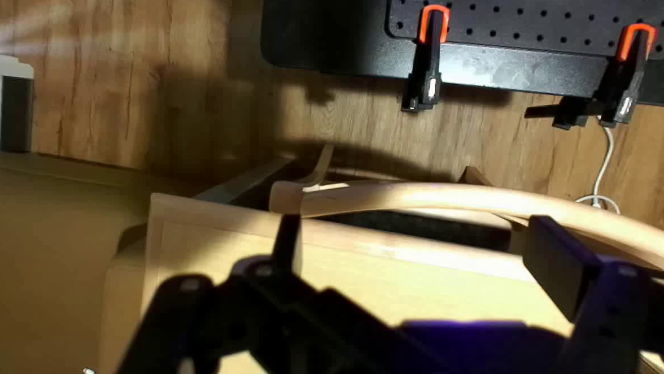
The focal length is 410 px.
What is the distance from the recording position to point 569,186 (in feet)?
4.479

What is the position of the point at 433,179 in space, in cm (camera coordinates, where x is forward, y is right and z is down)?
(136.1, 33.5, -2.5)

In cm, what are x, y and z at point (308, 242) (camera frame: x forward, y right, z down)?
(51.3, -2.9, 6.9)

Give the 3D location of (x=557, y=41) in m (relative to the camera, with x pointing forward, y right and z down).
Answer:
(0.465, 0.254, -0.164)

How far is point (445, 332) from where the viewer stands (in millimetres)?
96

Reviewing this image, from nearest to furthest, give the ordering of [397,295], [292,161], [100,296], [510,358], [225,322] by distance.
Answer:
[510,358]
[225,322]
[397,295]
[100,296]
[292,161]

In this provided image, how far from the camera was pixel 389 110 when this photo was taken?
52.21 inches

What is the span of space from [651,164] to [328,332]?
1.654m

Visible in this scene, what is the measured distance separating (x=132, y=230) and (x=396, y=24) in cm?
66.8

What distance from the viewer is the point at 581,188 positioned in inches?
53.76

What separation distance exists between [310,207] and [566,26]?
35.2 cm

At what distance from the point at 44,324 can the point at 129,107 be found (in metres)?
0.717

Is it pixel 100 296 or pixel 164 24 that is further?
pixel 164 24

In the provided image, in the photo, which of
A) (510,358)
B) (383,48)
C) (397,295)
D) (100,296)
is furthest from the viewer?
(100,296)

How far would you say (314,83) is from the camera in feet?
4.318

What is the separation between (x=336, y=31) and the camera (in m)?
0.474

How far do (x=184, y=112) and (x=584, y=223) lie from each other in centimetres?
122.3

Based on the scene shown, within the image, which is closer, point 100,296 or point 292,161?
point 100,296

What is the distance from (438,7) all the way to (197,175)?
3.560ft

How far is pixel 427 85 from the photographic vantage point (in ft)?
1.471

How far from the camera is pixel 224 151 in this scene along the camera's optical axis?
53.46 inches

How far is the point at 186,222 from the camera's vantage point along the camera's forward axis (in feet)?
1.691
